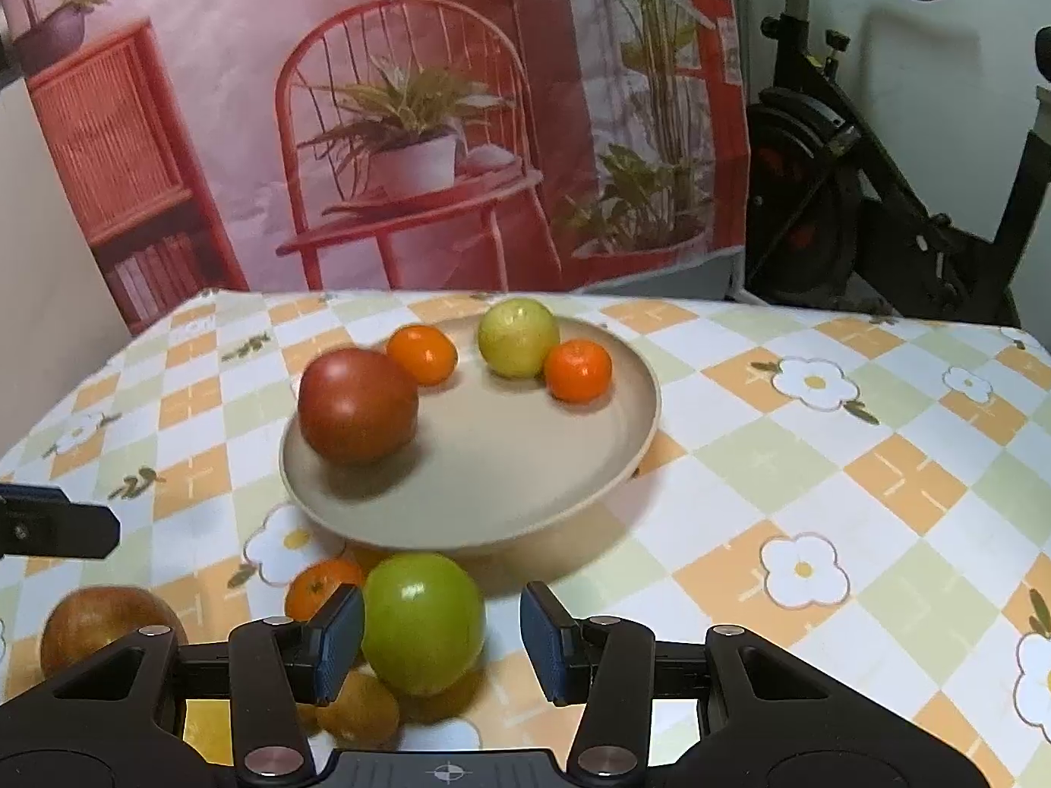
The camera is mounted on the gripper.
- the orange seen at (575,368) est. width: 3.8 centimeters
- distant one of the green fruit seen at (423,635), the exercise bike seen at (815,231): the exercise bike
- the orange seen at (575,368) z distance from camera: 29.3 centimeters
